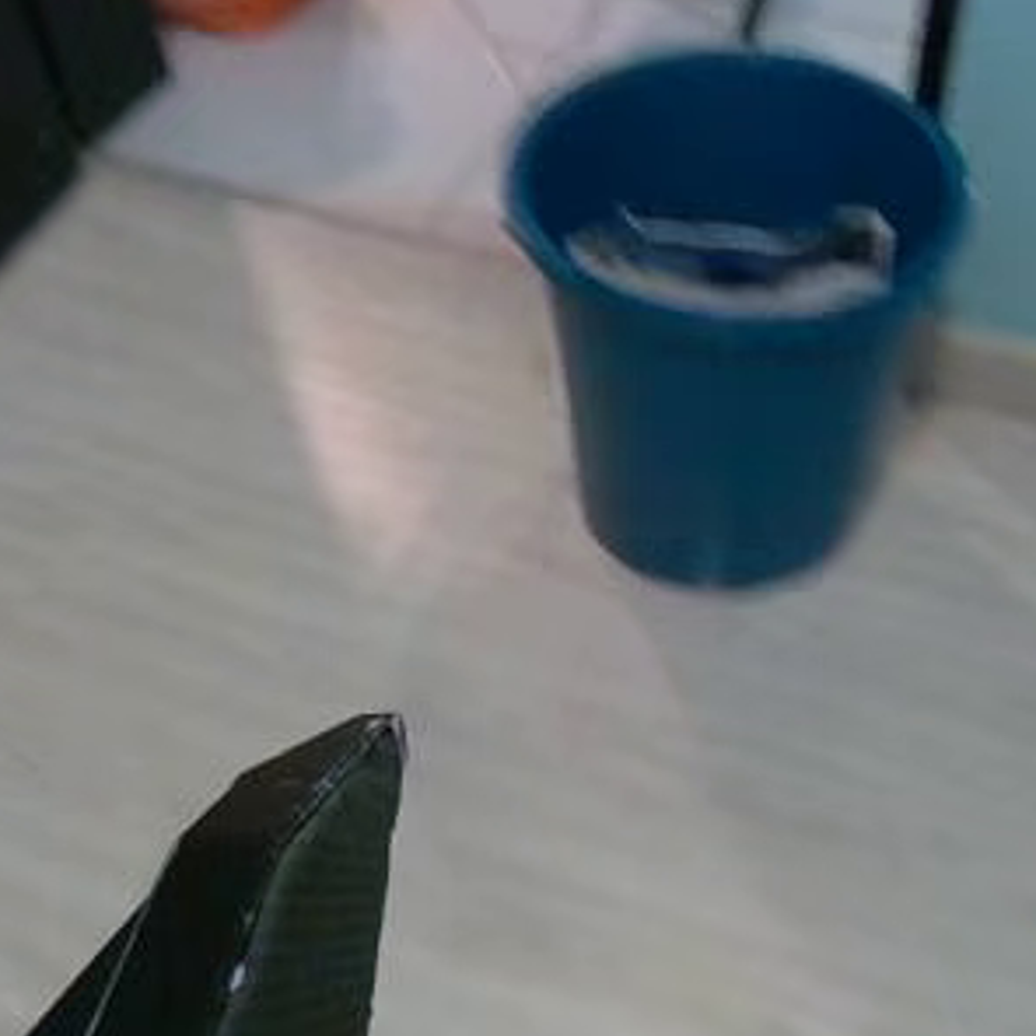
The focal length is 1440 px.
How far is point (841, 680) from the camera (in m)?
0.932
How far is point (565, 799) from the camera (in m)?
0.877
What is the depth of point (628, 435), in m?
0.868
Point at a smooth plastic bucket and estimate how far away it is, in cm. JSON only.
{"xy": [733, 313], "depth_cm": 78.7}
